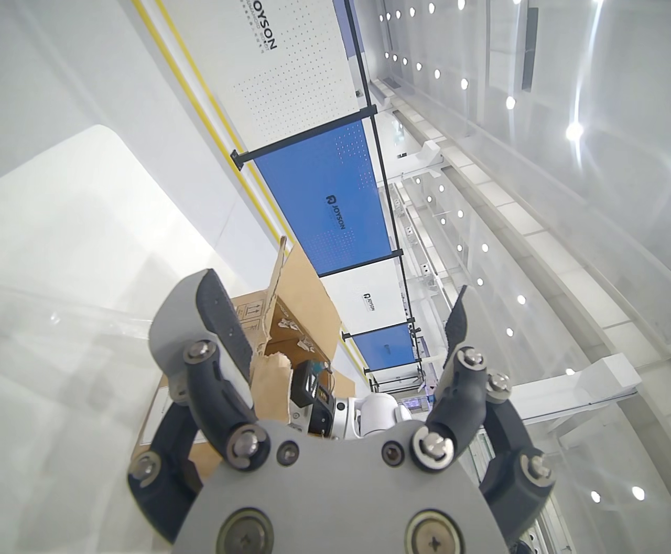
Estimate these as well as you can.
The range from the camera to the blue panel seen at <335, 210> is 2.465 meters.
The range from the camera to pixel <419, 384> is 5.133 meters.
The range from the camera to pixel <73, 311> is 0.273 meters.
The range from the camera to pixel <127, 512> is 0.260 meters.
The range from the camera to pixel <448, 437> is 0.062 meters.
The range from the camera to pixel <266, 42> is 1.589 meters.
